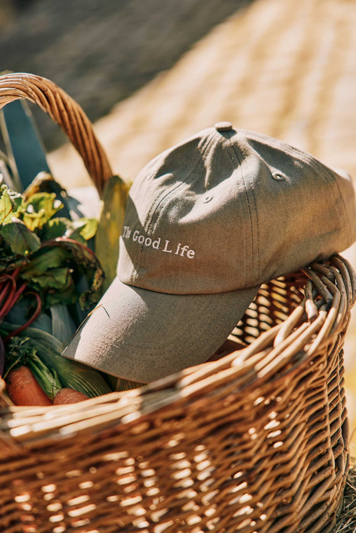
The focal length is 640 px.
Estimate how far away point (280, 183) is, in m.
0.58
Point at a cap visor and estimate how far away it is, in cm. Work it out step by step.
Position in the image: (156, 330)
Endpoints: (64, 349), (244, 313)
Size in the image = sqrt((244 - 64)^2 + (349 - 313)^2) = 184 px
Real size: about 16.6 cm
Depth = focal length * real size / size in the image = 640 * 16.6 / 184 = 57.7 cm
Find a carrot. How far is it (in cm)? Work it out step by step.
Position in the image: (25, 388)
Endpoints: (8, 372), (51, 404)
Size in the image = sqrt((51 - 8)^2 + (404 - 372)^2) = 54 px
Real size: about 5.0 cm
Depth = focal length * real size / size in the image = 640 * 5.0 / 54 = 59.3 cm
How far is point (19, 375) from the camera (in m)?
0.61
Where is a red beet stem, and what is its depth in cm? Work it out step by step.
Position in the image: (30, 320)
Endpoints: (0, 347), (40, 299)
Size in the image = sqrt((40 - 0)^2 + (347 - 299)^2) = 62 px
Real size: about 6.4 cm
Depth = focal length * real size / size in the image = 640 * 6.4 / 62 = 66.1 cm
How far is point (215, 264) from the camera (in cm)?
58.1
